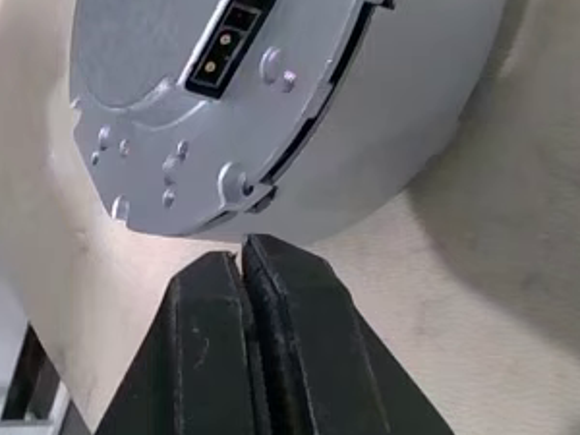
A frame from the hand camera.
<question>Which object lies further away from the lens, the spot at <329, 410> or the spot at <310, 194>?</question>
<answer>The spot at <310, 194>.</answer>
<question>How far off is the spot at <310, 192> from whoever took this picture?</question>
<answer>12.5 cm.</answer>
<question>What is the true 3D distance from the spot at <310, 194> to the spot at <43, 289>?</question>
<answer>15.5 cm.</answer>
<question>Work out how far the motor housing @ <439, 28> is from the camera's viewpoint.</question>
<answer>11.6 cm.</answer>
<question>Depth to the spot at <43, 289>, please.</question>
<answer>25.1 cm.</answer>
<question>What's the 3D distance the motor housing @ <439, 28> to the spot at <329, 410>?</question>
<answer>7.0 cm.</answer>
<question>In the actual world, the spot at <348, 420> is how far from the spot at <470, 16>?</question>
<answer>7.5 cm.</answer>
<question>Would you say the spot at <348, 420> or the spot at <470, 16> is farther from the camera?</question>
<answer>The spot at <470, 16>.</answer>
